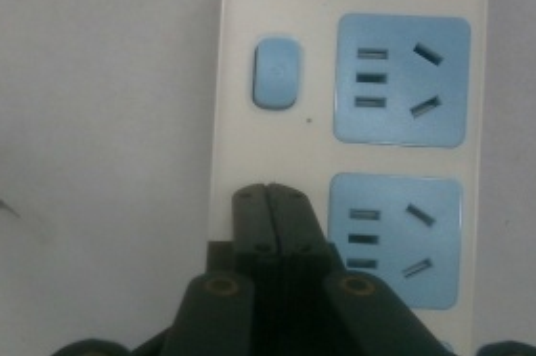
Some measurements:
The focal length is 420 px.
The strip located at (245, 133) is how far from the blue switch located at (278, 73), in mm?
Roughly 18 millimetres
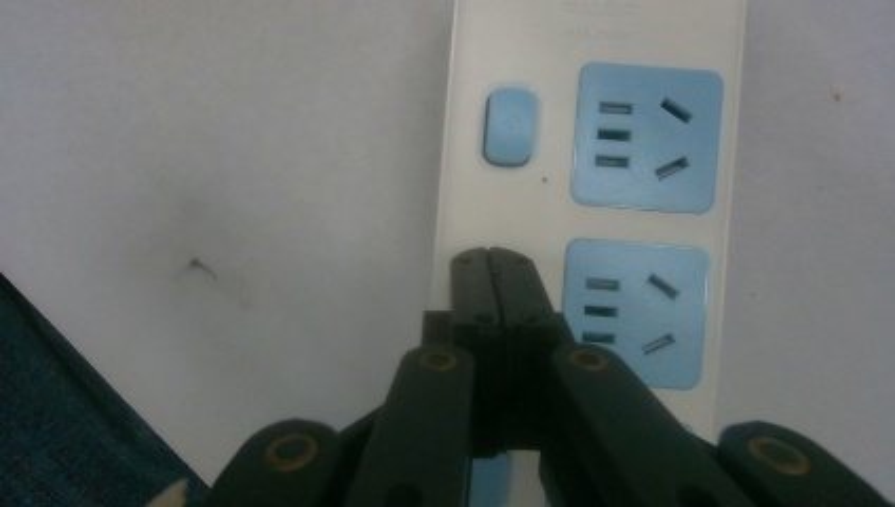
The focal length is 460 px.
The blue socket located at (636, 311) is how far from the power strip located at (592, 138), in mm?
Roughly 42 millimetres
